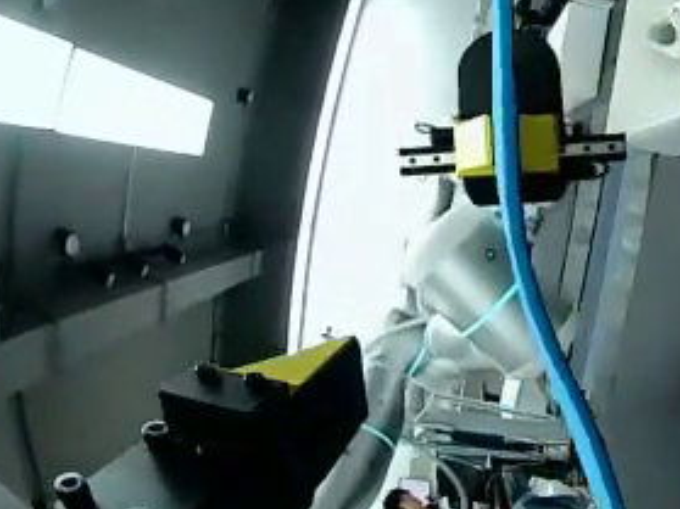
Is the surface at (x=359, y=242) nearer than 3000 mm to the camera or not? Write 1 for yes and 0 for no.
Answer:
0
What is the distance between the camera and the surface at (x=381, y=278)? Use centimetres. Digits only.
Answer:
501.7
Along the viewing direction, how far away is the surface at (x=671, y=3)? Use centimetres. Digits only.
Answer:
63.2
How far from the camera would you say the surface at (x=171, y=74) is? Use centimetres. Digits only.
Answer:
366.1
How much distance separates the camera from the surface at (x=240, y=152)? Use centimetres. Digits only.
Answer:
517.7
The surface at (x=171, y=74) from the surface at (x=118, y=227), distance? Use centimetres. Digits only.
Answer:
119.3
